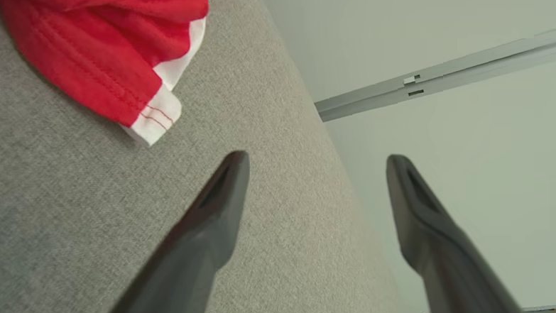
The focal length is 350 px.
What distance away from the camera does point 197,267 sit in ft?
0.256

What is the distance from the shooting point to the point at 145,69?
0.558 ft

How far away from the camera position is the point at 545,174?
89.0 centimetres

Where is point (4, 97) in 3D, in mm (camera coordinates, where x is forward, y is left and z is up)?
(133, 101, 22)

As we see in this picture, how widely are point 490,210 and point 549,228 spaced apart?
8.06 inches

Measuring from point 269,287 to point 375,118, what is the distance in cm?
75.1

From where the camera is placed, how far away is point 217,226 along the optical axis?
0.284 feet

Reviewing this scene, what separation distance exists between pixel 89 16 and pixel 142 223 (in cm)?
9.4

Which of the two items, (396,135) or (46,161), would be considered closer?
(46,161)

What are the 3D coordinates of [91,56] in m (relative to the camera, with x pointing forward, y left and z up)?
(0.150, 0.077, 0.041)

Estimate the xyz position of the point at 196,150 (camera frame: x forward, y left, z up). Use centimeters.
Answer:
(21.9, 5.0, 0.3)

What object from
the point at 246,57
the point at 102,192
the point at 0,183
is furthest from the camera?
the point at 246,57

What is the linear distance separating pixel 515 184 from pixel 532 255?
0.342 metres

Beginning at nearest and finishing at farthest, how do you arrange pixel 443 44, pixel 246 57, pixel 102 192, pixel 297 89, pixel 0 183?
1. pixel 0 183
2. pixel 102 192
3. pixel 246 57
4. pixel 297 89
5. pixel 443 44

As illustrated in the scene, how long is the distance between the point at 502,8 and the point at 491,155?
1.306 feet

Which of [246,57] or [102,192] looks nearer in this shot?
[102,192]

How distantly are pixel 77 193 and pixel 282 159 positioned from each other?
0.194 metres

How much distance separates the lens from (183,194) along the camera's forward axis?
0.201m

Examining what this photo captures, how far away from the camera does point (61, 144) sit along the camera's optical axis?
0.148 m

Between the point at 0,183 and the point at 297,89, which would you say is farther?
the point at 297,89

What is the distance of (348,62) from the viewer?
845 millimetres

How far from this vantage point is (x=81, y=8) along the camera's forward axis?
0.147 m

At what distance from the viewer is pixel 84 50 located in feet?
0.486
